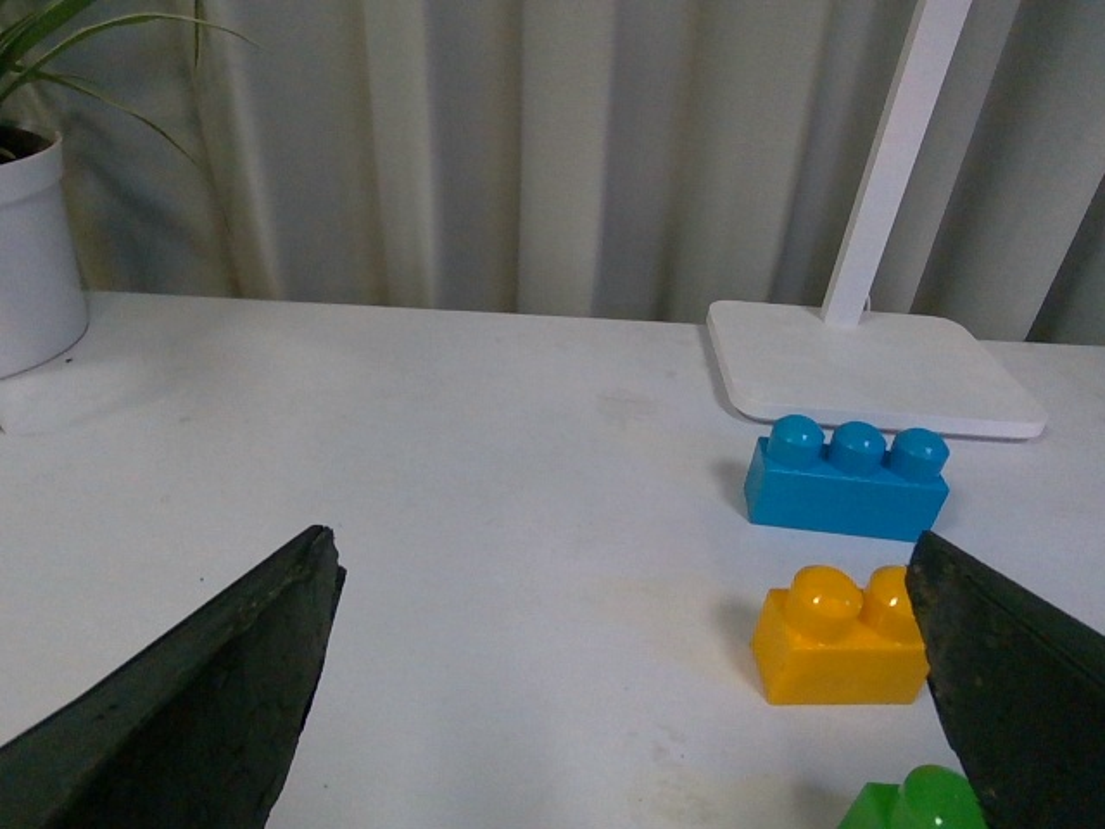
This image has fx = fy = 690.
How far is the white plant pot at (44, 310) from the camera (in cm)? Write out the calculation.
True size ≈ 14.8 cm
Edge pixels: (44, 151), (44, 361)
Size in pixels = 361 − 151 = 210 px
Distance from the camera = focal length × true size / size in pixels = 690 × 14.8 / 210 = 48.6 cm
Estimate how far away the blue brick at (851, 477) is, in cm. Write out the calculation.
True size ≈ 10.2 cm
Edge pixels: (750, 466), (947, 488)
Size in pixels = √((947 − 750)² + (488 − 466)²) = 198 px
Distance from the camera = focal length × true size / size in pixels = 690 × 10.2 / 198 = 35.5 cm
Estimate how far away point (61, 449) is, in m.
0.43
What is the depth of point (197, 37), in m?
0.54
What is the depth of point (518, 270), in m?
0.67
